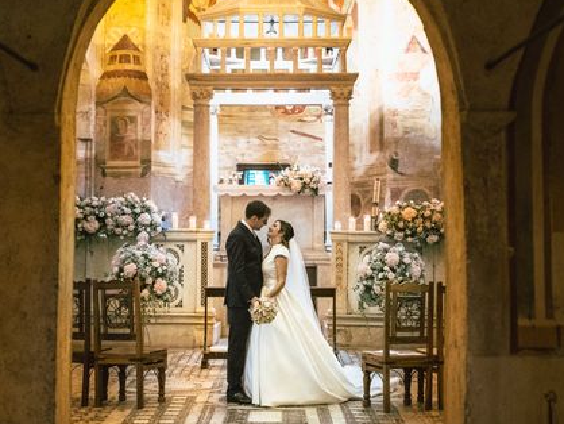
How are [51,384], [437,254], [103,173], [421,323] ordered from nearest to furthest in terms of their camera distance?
[51,384]
[421,323]
[437,254]
[103,173]

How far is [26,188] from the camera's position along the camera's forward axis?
5.41 meters

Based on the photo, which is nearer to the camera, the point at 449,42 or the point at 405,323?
the point at 449,42

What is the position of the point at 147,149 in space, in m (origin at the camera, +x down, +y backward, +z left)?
(-1.19, -18.68, 2.54)

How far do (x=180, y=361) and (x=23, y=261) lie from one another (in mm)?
6985

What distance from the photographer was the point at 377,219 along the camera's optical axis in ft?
46.0

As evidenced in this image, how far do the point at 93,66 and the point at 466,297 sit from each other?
46.4 ft

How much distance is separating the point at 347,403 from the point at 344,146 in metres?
6.67

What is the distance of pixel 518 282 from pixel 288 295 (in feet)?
14.3

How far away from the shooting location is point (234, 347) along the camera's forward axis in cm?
954

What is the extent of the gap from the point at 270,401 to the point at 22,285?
426 cm

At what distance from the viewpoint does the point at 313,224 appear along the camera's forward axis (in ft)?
50.1

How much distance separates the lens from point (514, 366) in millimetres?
5425

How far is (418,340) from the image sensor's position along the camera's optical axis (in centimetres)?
895

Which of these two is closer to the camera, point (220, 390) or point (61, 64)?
point (61, 64)

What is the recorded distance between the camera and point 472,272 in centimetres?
544

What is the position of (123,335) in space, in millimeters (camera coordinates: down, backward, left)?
(1119, -9013, 1438)

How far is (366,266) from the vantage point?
36.4ft

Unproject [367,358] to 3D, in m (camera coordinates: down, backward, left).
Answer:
(1.32, -9.07, -0.77)

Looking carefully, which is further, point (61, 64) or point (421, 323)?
point (421, 323)

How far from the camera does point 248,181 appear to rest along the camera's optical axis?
21979mm

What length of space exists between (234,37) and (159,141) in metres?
3.18

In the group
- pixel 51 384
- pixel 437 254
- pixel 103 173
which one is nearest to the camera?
pixel 51 384
